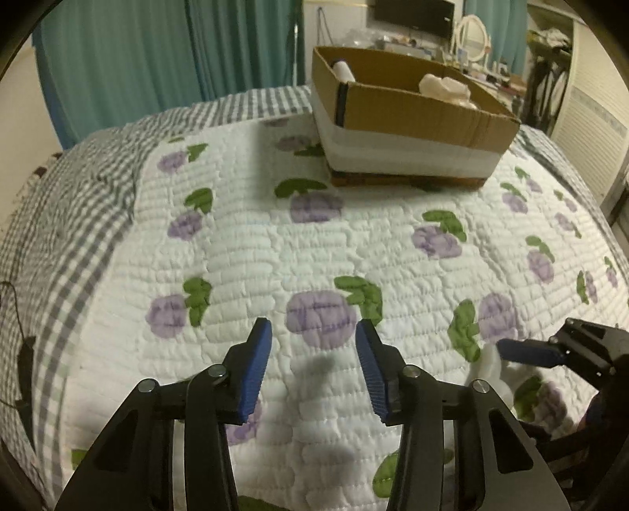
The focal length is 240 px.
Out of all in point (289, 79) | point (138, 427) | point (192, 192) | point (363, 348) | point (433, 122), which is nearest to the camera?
point (138, 427)

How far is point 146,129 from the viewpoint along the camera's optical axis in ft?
1.19

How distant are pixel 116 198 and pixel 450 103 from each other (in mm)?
393

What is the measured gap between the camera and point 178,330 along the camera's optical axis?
0.17m

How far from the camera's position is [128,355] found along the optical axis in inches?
5.67

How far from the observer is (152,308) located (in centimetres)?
17.6

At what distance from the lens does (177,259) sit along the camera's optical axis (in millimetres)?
204

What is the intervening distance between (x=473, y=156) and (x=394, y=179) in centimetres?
9.7

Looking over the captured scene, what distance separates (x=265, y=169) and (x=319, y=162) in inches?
2.40

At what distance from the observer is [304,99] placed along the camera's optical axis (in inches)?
14.50

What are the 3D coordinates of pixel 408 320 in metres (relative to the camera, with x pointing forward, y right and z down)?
(0.156, 0.067, 0.039)

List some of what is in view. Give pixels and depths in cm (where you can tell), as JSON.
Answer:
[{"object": "white roll", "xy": [344, 71], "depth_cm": 21.2}, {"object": "grey checked sheet", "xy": [79, 220]}]

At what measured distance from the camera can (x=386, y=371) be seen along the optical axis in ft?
0.26

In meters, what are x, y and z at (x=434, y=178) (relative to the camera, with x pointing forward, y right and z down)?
(0.232, 0.135, -0.095)

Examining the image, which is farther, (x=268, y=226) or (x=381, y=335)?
(x=268, y=226)

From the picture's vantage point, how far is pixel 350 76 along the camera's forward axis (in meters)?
0.21

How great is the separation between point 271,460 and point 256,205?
0.21 meters

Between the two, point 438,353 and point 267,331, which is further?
point 438,353
